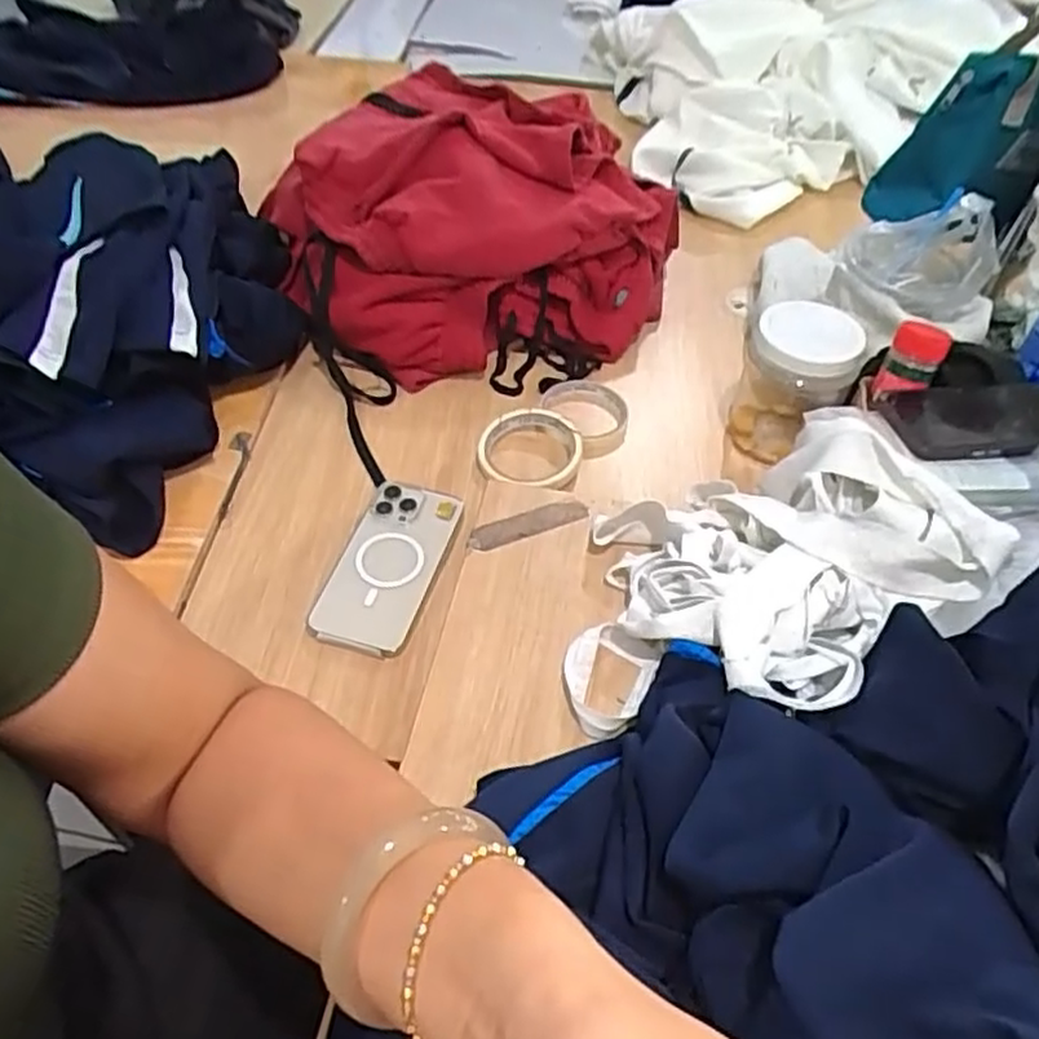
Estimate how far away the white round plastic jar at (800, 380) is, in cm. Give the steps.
Edges: (813, 301), (773, 464)
True size ~ 15.7 cm
Size in the image = sqrt((813 - 773)**2 + (464 - 301)**2) = 168 px
Focal length ~ 810 px
Depth = focal length * true size / size in the image = 810 * 15.7 / 168 = 75.7 cm
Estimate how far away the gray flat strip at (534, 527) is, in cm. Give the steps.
Edges: (468, 544), (584, 505)
True size ~ 9.7 cm
Size in the image = sqrt((584 - 468)**2 + (544 - 505)**2) = 122 px
Depth = focal length * true size / size in the image = 810 * 9.7 / 122 = 64.4 cm
